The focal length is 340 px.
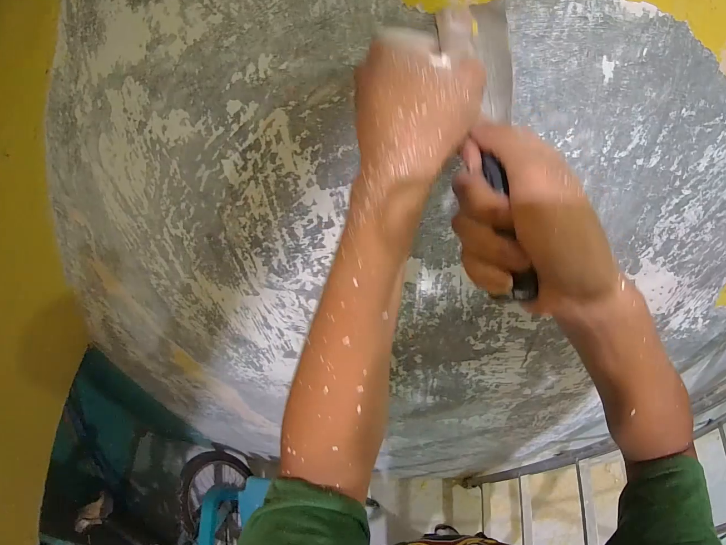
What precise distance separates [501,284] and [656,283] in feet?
1.132

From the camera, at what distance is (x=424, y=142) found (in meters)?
0.161

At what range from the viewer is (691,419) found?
0.174m

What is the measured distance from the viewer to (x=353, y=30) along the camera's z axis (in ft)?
0.676

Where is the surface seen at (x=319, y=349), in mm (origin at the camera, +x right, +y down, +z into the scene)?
(-28, 46, 205)

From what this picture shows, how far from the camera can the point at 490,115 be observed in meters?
0.182

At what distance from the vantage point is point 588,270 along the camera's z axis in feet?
0.460

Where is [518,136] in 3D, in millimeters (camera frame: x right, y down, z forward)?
(79, -73, 156)

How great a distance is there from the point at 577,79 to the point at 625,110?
54 mm

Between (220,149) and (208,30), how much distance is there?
0.382ft

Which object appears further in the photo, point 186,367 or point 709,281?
point 186,367

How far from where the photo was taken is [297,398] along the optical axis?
8.83 inches

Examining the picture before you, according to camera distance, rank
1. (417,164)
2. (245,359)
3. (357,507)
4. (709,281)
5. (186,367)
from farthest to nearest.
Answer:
(186,367), (245,359), (709,281), (357,507), (417,164)

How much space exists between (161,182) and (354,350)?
11.93 inches

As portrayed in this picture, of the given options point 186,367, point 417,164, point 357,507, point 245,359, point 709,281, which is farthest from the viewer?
point 186,367

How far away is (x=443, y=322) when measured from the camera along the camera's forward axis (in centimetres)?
44.4

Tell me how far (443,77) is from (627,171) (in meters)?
0.219

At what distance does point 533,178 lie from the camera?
0.473 ft

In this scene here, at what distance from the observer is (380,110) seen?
16.6cm

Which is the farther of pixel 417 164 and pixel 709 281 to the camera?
pixel 709 281

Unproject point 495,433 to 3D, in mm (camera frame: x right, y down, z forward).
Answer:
(335, 427, 781)

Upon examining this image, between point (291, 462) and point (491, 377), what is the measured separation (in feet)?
1.402
